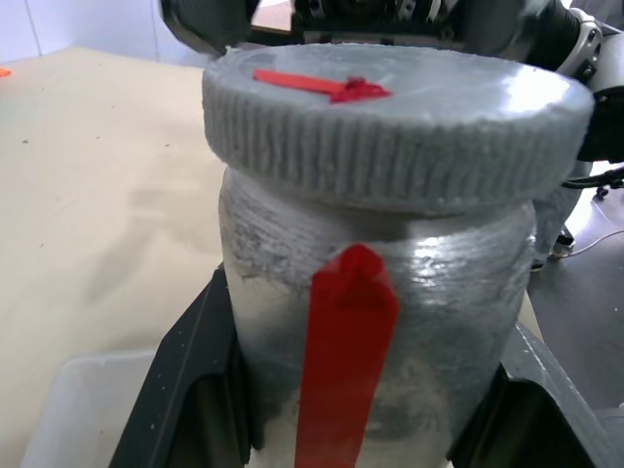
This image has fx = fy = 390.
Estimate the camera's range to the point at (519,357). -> approximately 6.2 cm
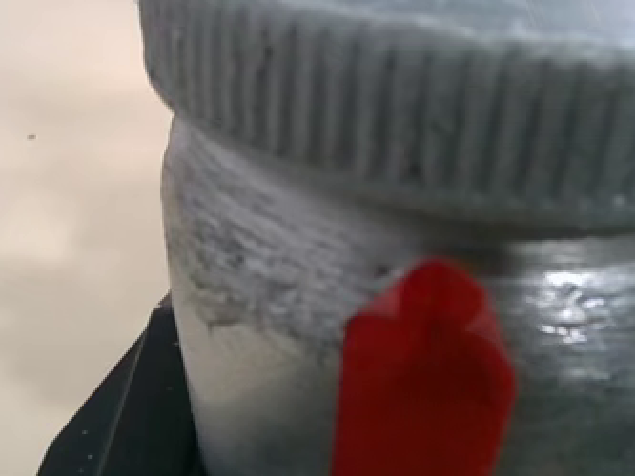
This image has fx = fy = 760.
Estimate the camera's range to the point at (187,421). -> approximately 6.6 cm
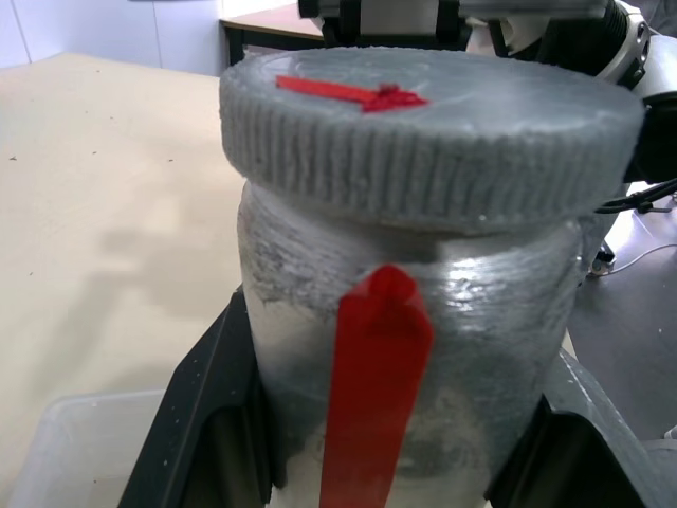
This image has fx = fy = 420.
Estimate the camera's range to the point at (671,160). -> approximately 26.7 cm
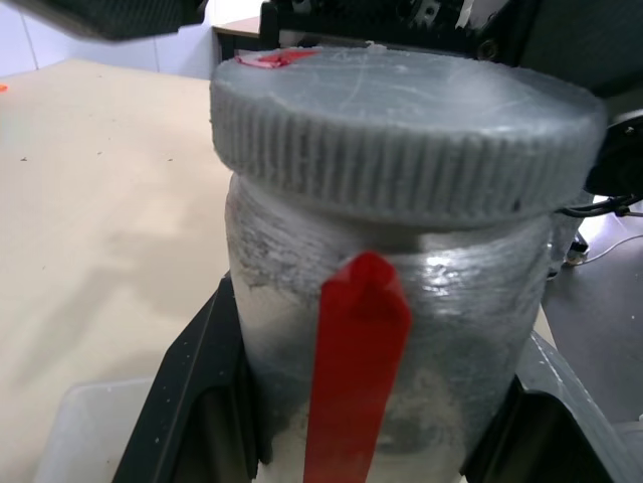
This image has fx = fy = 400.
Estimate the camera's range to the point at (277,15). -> approximately 10.5 cm
